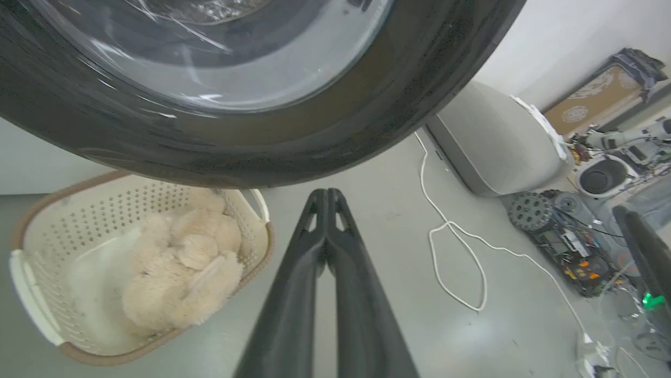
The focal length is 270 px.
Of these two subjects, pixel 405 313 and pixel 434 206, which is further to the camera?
pixel 434 206

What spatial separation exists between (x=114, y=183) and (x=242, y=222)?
20.8 centimetres

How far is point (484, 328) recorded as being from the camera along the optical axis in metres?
0.866

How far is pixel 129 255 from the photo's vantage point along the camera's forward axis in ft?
1.513

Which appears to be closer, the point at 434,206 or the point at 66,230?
the point at 66,230

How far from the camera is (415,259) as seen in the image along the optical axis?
88.5 cm

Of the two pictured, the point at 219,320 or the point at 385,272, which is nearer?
the point at 219,320

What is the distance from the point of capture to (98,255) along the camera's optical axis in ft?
1.389

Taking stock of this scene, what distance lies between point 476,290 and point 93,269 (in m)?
1.075

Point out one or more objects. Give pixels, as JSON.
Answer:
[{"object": "white cable", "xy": [448, 247]}, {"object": "grey appliance", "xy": [491, 144]}]

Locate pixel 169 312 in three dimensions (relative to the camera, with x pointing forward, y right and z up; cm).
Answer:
(34.8, -21.9, -16.4)

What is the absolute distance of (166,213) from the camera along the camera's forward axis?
481 mm

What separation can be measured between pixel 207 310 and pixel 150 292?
0.315 feet

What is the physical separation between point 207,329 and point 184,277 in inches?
6.07

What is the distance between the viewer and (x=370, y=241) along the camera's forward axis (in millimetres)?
820

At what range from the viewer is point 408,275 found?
0.825 meters

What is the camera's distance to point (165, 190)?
447 mm

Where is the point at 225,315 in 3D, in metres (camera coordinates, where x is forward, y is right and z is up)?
(0.496, -0.205, -0.236)
